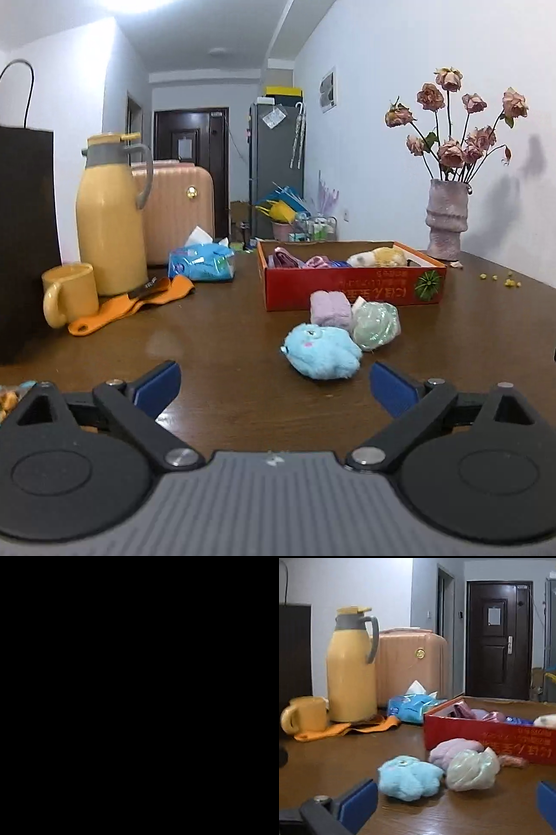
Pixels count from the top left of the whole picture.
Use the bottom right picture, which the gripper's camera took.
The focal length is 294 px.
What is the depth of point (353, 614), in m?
0.708
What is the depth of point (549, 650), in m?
3.141
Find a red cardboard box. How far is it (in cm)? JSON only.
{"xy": [513, 743], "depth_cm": 50.2}
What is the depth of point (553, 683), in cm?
321.1
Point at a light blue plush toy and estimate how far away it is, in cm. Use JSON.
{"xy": [411, 779], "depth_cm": 37.5}
